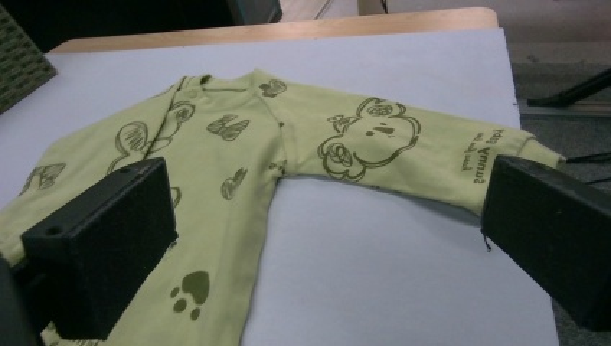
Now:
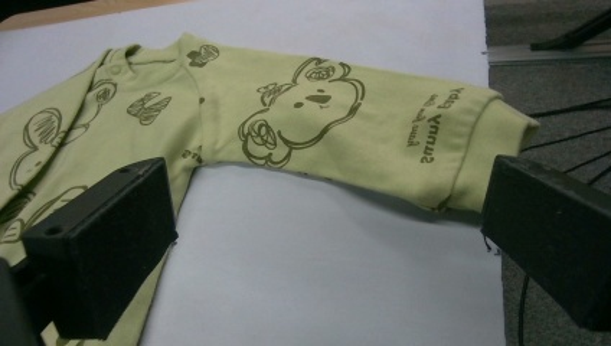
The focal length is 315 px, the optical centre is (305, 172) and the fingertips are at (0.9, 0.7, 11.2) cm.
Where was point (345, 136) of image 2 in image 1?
[413, 159]
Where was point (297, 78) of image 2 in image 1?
[360, 113]
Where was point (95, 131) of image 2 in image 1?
[179, 144]
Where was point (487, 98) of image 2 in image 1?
[525, 138]
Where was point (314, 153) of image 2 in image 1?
[386, 171]
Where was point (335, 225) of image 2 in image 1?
[407, 227]
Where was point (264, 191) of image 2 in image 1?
[341, 199]
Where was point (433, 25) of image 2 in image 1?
[470, 79]
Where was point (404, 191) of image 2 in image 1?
[467, 201]
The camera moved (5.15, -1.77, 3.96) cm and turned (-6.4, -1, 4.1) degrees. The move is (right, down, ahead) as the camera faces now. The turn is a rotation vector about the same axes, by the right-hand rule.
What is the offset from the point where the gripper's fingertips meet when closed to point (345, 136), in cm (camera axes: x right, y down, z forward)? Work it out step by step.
Match in image 1: (413, 159)
Lens distortion: small
Corrected for the turn = (413, 159) rotated by (6.4, 1, -4.1) degrees = (418, 115)
Disparity in x = 418 − 345 = 73 px
Pixels from centre = 418 − 305 = 113 px
Depth = (focal length × move right − pixels from centre × move ahead) ÷ disparity = (315 × 5.15 − 113 × 3.96) ÷ 73 = (1622.25 − 447.48) ÷ 73 = 1174.77 ÷ 73 = 16.1 cm
Right of the camera = (x − centre x) × depth ÷ focal length = (345 − 305) × 16.1 ÷ 315 = 2.0 cm
Down from the camera = (y − centre y) × depth ÷ focal length = (136 − 172) × 16.1 ÷ 315 = -1.8 cm
Offset = (right, down, depth) − fingertips = (2.0, -1.8, 16.1) − (0.9, 0.7, 11.2) = (1.1, -2.5, 4.9) cm
Between the fingers? no
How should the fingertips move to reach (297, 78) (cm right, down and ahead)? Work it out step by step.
Match in image 1: (360, 113)
Lens distortion: small
Corrected for the turn = (360, 113) rotated by (6.4, 1, -4.1) degrees = (362, 71)
Disparity in x = 362 − 297 = 65 px
Pixels from centre = 362 − 305 = 57 px
Depth = (focal length × move right − pixels from centre × move ahead) ÷ disparity = (315 × 5.15 − 57 × 3.96) ÷ 65 = (1622.25 − 225.72) ÷ 65 = 1396.53 ÷ 65 = 21.5 cm
Right of the camera = (x − centre x) × depth ÷ focal length = (297 − 305) × 21.5 ÷ 315 = -0.5 cm
Down from the camera = (y − centre y) × depth ÷ focal length = (78 − 172) × 21.5 ÷ 315 = -6.4 cm
Offset = (right, down, depth) − fingertips = (-0.5, -6.4, 21.5) − (0.9, 0.7, 11.2) = (-1.4, -7.1, 10.3) cm
Between the fingers? no
